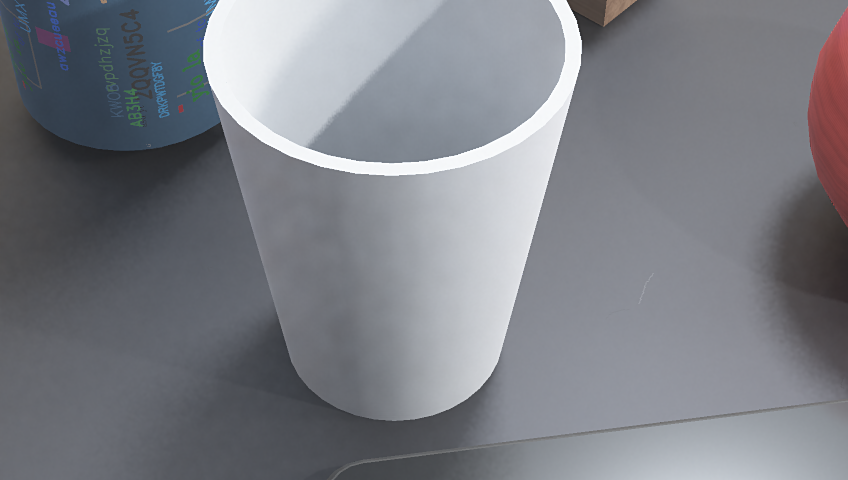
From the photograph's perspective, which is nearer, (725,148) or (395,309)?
(395,309)

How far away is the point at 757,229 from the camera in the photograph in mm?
382

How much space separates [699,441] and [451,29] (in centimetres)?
10.1

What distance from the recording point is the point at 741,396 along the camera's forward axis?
34.8cm

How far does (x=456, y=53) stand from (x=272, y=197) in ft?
0.206

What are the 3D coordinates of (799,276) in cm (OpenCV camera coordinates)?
(8.9, 0.9, 37.2)

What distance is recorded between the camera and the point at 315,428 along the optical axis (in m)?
0.341

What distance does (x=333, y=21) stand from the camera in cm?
32.6

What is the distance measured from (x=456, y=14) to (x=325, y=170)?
0.068 metres

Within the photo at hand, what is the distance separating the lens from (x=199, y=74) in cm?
38.1

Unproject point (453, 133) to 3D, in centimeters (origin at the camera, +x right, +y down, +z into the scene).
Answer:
(0.7, -2.3, 34.5)

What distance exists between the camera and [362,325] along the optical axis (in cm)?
31.2

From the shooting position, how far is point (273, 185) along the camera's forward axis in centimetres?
28.6

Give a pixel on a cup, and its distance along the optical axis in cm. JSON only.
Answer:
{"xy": [393, 237], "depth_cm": 28.6}

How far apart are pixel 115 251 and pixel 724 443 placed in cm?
15.0

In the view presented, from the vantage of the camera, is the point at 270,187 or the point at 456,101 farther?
the point at 456,101

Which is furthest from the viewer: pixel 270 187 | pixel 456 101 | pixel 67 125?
pixel 67 125

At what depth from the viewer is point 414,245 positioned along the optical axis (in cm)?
28.9
